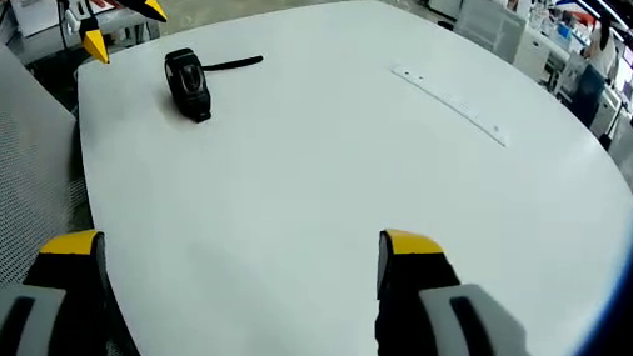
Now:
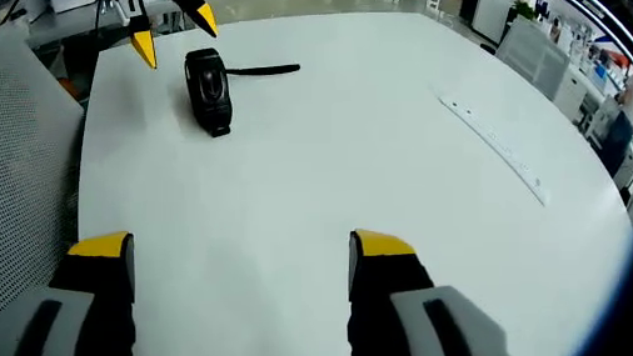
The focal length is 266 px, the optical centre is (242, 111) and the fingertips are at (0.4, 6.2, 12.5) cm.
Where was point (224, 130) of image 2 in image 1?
[206, 115]
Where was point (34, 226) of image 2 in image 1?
[49, 226]
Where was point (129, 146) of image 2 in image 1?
[123, 143]
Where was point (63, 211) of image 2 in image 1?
[74, 210]
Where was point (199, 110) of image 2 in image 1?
[181, 101]
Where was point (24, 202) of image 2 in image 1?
[37, 205]
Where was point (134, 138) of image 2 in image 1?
[126, 134]
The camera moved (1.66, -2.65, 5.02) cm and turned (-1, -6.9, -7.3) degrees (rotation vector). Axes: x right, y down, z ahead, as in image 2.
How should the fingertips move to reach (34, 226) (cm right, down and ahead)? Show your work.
Same point in image 1: (49, 226)
Lens distortion: too large to triangulate
Depth by eye ≈ 19.1 cm
Right of the camera ≈ -21.4 cm
Down from the camera ≈ 11.9 cm
Offset = (right, down, depth) − fingertips = (-21.4, 11.9, 19.1) − (0.4, 6.2, 12.5) = (-21.8, 5.7, 6.6) cm
Between the fingers? no
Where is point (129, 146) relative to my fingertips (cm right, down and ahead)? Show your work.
Same point in image 1: (123, 143)
Lens distortion: small
With the camera's turn undone = (123, 143) rotated by (1, 6.9, 7.3) degrees = (157, 124)
Disparity in x = 157 − 129 = 28 px
Pixels from centre = 157 − 242 = -85 px
Depth = (focal length × move right − pixels from centre × move ahead) ÷ disparity = (266 × 1.66 − (-85) × 5.02) ÷ 28 = (441.56 − (-426.7)) ÷ 28 = 868.26 ÷ 28 = 31.0 cm
Right of the camera ≈ -14.2 cm
Down from the camera ≈ 4.5 cm
Offset = (right, down, depth) − fingertips = (-14.2, 4.5, 31.0) − (0.4, 6.2, 12.5) = (-14.6, -1.7, 18.5) cm
Between the fingers? no
